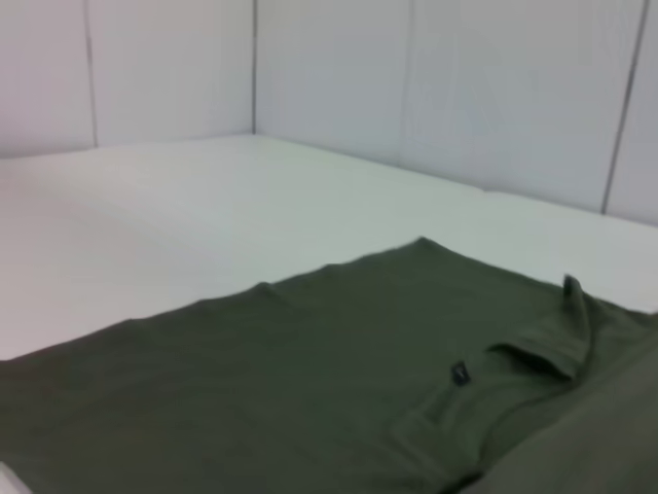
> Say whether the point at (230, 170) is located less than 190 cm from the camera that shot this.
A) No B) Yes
B
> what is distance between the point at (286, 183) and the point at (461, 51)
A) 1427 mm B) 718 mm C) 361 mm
C
